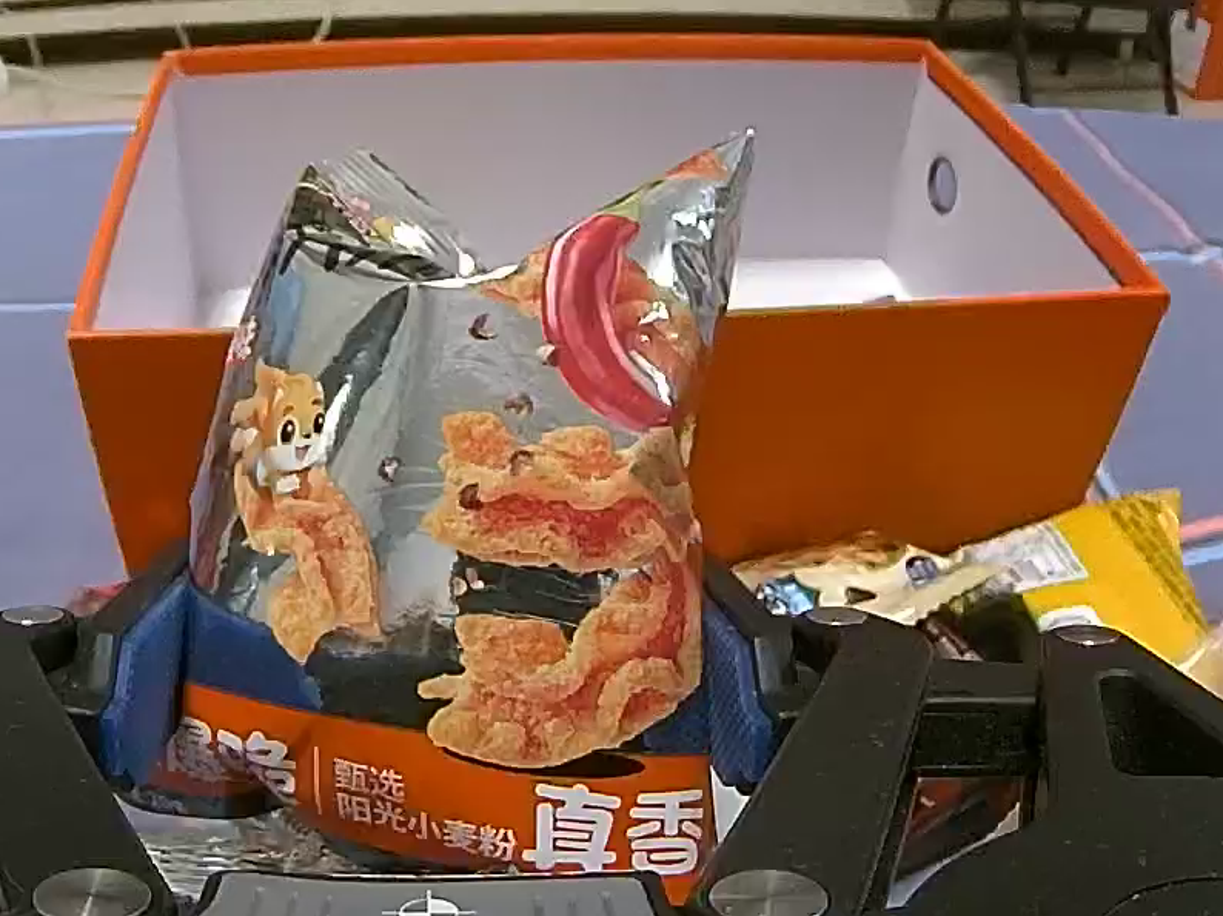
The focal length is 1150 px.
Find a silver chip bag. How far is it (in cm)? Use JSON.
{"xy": [448, 536], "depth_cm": 11.4}
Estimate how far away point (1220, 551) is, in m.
0.318
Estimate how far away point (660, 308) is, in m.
0.124
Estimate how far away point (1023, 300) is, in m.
0.261
